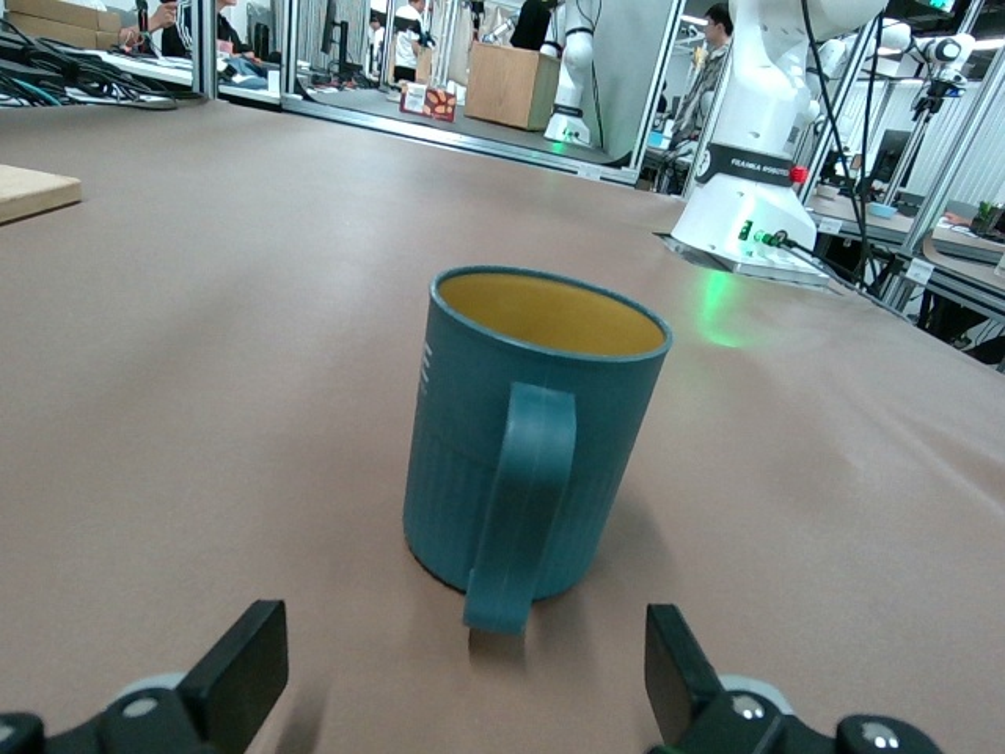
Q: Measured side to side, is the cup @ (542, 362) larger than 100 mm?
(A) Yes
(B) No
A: (B)
